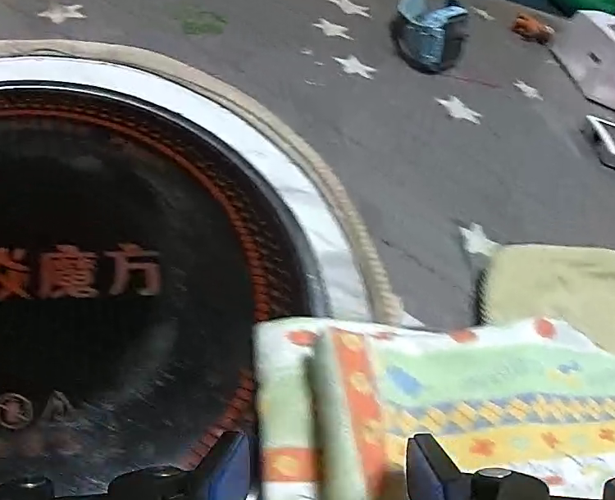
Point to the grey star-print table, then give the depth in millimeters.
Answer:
[161, 2], 354 millimeters

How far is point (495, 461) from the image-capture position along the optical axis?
0.599 ft

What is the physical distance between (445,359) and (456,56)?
27.3 cm

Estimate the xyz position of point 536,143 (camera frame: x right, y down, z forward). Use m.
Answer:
(0.152, -0.073, 0.382)

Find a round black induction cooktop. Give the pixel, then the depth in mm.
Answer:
[14,297], 199 mm

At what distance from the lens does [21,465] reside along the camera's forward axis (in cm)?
16.2

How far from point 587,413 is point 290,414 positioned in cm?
11.3

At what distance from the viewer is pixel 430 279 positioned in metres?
0.26

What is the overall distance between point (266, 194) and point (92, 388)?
12.1cm

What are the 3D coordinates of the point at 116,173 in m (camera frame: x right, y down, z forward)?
(-0.082, -0.034, 0.253)

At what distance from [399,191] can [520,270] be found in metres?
0.07

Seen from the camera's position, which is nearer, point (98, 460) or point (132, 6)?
point (98, 460)

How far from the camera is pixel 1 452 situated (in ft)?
0.53

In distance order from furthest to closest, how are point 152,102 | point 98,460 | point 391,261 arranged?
1. point 152,102
2. point 391,261
3. point 98,460

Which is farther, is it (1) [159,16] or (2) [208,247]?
(1) [159,16]

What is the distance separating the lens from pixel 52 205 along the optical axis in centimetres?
23.1

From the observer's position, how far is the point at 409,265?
265 millimetres

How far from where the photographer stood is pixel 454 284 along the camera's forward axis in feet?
0.87

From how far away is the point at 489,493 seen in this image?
0.10 meters
